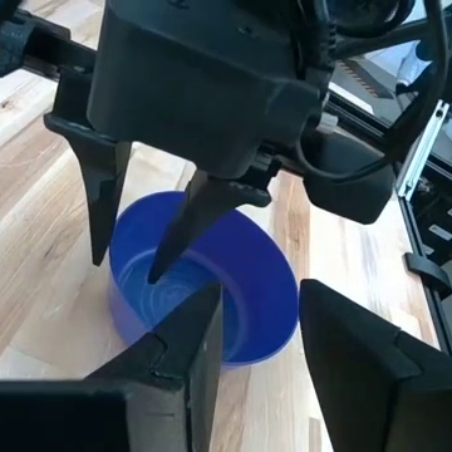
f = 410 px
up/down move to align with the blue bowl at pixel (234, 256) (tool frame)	down: 6.3 cm
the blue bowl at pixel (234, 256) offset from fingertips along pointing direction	17.3 cm
